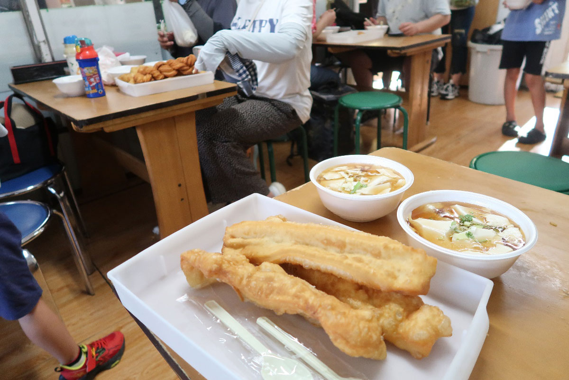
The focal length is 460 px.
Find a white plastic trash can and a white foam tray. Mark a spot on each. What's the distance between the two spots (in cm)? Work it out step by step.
White plastic trash can: pixel (486, 74), depth ≈ 346.9 cm
White foam tray: pixel (165, 83), depth ≈ 143.3 cm
Gap in the image plane ≈ 195.5 cm
Depth gap = 346.9 - 143.3 = 203.6 cm
Straight-line distance = sqrt(gap in the image plane^2 + depth gap^2) = sqrt(195.5^2 + 203.6^2) = 282.3 cm
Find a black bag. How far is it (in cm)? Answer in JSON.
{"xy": [326, 123], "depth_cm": 239.2}
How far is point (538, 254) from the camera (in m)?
0.707
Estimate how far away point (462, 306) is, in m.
0.600
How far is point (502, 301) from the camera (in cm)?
63.7
